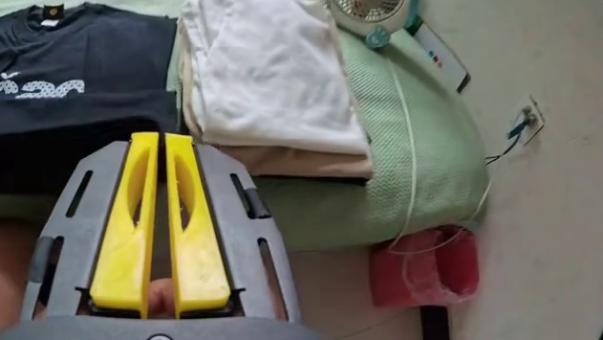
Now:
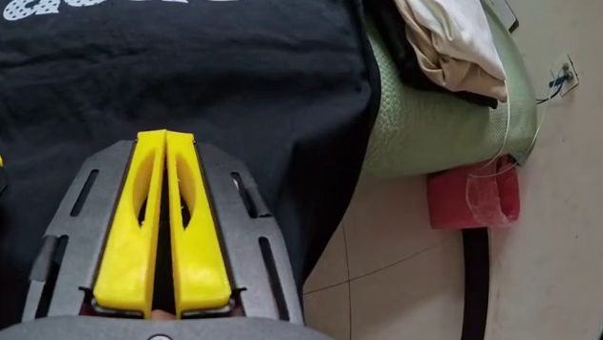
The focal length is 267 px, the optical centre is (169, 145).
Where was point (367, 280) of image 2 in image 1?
out of view
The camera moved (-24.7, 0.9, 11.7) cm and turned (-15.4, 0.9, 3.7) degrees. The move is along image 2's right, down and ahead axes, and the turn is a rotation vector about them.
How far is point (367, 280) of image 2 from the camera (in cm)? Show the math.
In image 1: out of view, so can't triangulate
Depth ≈ 62.8 cm
